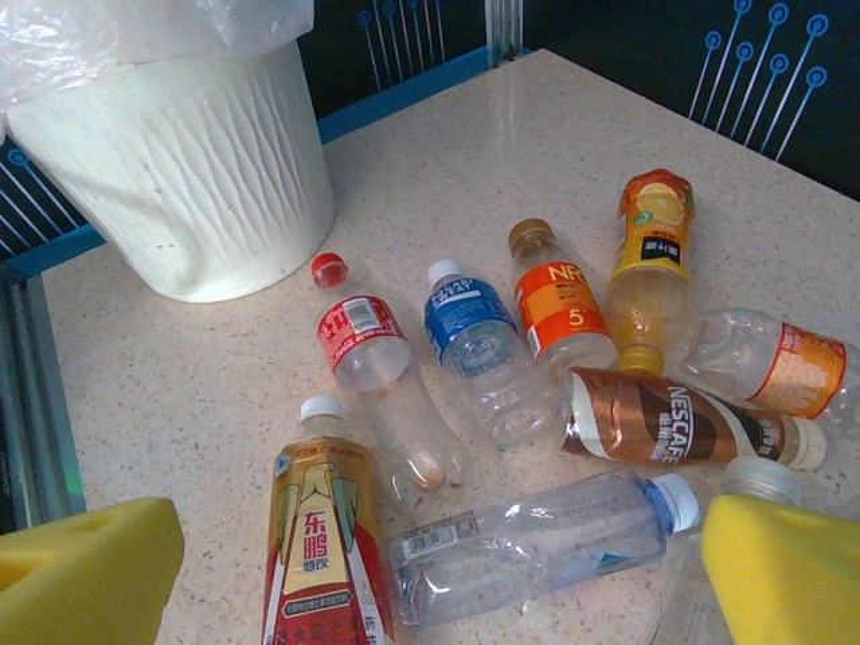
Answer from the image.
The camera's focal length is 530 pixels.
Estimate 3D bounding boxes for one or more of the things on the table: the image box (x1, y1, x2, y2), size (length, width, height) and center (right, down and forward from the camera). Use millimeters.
- clear plastic bottle: [388, 469, 699, 628]; [177, 50, 49]; [68, 132, 309] mm
- brown Nescafe bottle: [564, 368, 826, 469]; [157, 46, 63]; [167, 72, 334] mm
- clear plastic bottle: [312, 253, 473, 512]; [242, 58, 63]; [-46, 30, 400] mm
- clear plastic bottle: [508, 219, 617, 383]; [164, 55, 60]; [95, -15, 416] mm
- clear plastic bottle: [425, 259, 563, 447]; [162, 57, 63]; [35, 22, 394] mm
- clear plastic bottle: [605, 169, 695, 376]; [190, 58, 62]; [173, -33, 418] mm

